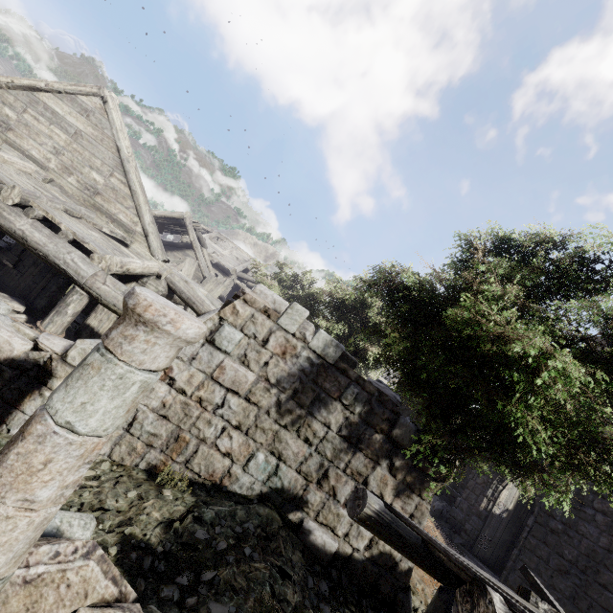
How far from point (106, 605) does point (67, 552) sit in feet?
1.65

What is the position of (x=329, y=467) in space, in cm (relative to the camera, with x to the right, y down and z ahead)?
(36, 259, 492)

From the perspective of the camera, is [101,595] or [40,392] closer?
[101,595]

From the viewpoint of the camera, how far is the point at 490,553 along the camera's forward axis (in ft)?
37.3

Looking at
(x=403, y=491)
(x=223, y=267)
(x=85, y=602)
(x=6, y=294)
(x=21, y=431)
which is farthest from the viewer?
(x=223, y=267)

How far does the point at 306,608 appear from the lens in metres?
3.67

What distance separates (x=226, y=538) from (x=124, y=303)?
320cm

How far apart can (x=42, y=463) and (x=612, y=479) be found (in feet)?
21.3

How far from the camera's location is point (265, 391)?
190 inches

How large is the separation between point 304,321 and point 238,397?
1585mm

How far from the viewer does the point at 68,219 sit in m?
7.17

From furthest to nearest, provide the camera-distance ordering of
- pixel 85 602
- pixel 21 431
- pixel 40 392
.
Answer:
pixel 40 392
pixel 85 602
pixel 21 431

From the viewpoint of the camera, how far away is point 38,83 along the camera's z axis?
28.7 ft

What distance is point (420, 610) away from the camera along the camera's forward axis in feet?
17.9

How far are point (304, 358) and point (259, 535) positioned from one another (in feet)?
8.01

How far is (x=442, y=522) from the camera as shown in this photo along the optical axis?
12.4 meters

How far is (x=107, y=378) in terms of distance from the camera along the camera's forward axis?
201 centimetres

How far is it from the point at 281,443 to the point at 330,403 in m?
1.00

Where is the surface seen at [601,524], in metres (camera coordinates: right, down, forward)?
(8.35, 6.15, 8.66)

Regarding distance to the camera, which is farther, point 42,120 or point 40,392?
point 42,120

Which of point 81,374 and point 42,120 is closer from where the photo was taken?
point 81,374

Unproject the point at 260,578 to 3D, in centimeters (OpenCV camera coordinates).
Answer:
(-53, 310, 349)

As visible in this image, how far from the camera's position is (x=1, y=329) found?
4.10 m
